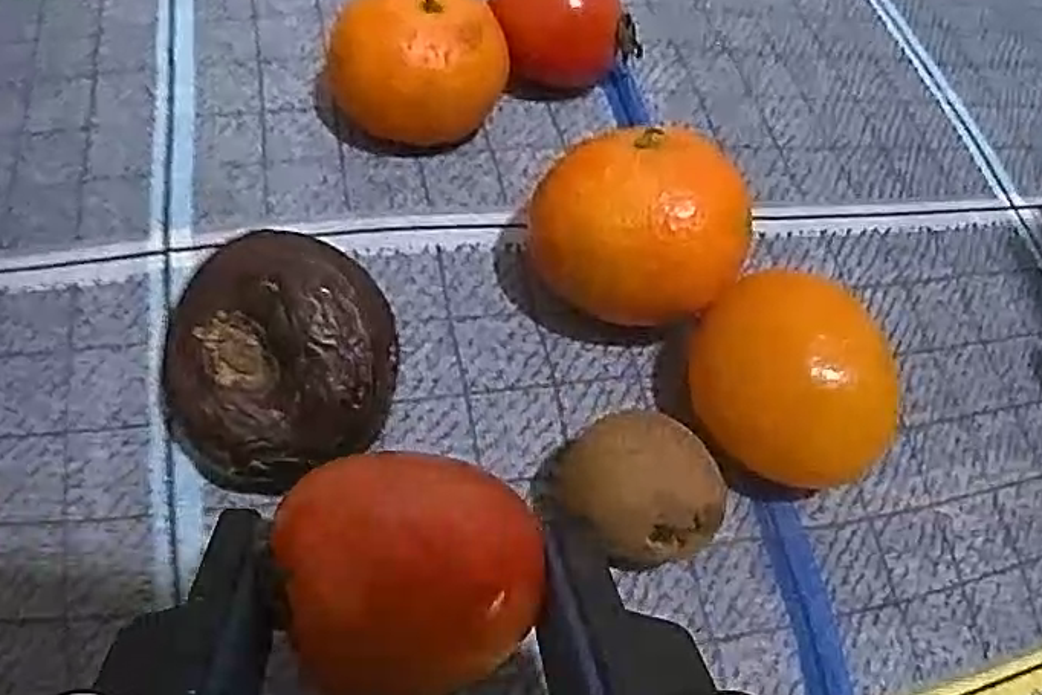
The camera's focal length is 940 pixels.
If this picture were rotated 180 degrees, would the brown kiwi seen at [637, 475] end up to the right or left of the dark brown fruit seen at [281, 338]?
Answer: left
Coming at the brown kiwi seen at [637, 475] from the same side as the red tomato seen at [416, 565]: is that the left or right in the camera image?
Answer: left
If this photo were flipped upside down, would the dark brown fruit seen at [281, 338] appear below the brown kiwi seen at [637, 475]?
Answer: yes
